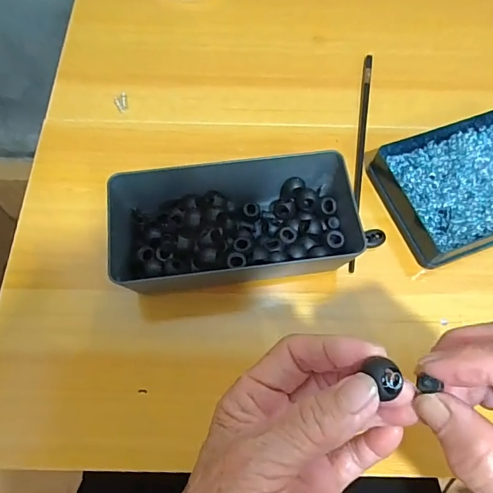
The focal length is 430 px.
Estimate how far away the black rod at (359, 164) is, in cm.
39.7
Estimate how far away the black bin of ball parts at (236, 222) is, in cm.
34.6
